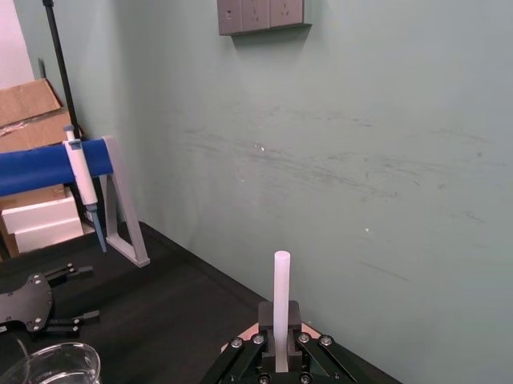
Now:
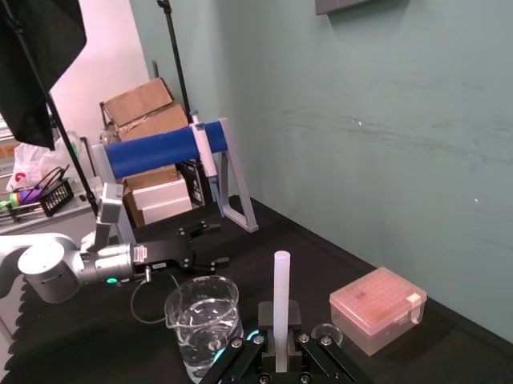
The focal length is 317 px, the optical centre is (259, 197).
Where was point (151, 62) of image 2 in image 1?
[36, 60]
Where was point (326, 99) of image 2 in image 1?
[230, 122]
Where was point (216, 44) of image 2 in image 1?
[113, 50]
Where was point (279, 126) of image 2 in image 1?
[181, 145]
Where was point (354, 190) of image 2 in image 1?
[257, 216]
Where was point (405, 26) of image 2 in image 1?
[304, 58]
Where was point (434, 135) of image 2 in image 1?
[331, 166]
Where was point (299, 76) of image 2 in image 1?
[202, 95]
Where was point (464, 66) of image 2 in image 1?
[356, 103]
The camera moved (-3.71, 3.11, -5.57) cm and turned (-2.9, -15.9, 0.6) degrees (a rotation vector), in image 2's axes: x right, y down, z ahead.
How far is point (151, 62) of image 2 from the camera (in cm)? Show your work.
Match in image 1: (36, 60)
Lens distortion: small
With the camera's turn undone = (36, 60) rotated by (2.9, 15.9, -0.6) degrees = (144, 62)
Shift in x = 144 − 151 = -7 px, too small to triangulate
Estimated depth ≈ 241.5 cm
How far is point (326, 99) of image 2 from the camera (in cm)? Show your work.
Match in image 1: (230, 122)
Lens distortion: small
With the camera's turn undone = (230, 122) rotated by (2.9, 15.9, -0.6) degrees = (318, 103)
Shift in x = 318 − 326 = -8 px, too small to triangulate
Estimated depth ≈ 96.8 cm
